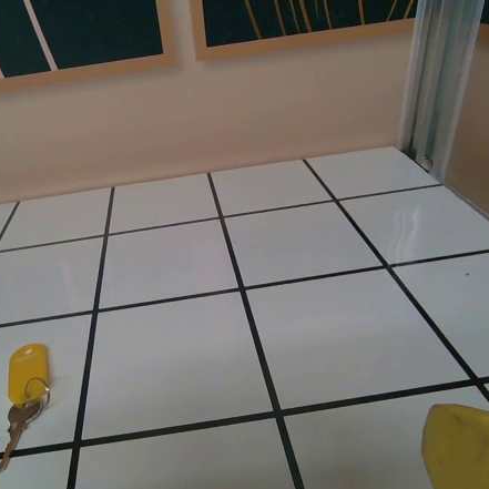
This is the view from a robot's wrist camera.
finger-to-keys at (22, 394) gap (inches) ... 7.2
